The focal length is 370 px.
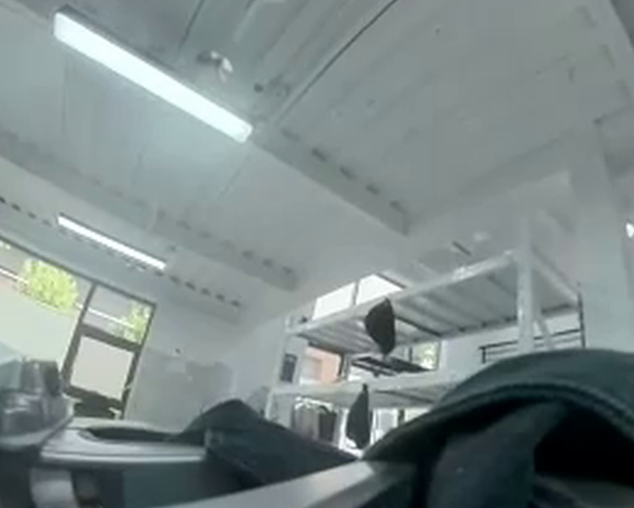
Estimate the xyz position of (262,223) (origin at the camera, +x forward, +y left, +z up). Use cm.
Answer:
(353.5, 50.3, 27.6)

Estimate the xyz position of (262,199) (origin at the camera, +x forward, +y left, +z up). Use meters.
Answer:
(3.196, 0.459, 0.449)

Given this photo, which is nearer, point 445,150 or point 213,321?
point 445,150

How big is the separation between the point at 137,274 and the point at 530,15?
546.0 cm

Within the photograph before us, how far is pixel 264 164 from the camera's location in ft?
9.176

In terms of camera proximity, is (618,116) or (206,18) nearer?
(618,116)

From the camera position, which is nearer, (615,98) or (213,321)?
(615,98)

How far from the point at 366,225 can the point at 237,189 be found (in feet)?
3.607

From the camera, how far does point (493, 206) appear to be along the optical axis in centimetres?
212.0

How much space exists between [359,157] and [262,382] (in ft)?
13.038

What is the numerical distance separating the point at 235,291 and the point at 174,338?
108.2cm

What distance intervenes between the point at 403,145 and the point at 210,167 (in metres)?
1.526

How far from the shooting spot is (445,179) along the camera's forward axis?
2401mm

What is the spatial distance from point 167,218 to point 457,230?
9.308 feet

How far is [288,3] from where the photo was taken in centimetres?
166.3

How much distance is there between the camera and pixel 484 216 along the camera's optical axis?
2.225m

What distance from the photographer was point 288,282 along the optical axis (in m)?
4.378

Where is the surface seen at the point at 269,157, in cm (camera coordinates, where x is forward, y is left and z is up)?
(250.2, 32.4, 62.3)

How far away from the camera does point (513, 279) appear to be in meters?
1.327

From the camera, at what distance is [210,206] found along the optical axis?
3.488 m

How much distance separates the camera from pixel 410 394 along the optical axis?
5.432 ft

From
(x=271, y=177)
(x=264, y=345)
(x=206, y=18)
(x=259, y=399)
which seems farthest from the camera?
(x=264, y=345)

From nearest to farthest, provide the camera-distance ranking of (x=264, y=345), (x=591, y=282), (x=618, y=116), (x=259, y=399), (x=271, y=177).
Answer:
(x=591, y=282), (x=618, y=116), (x=271, y=177), (x=259, y=399), (x=264, y=345)
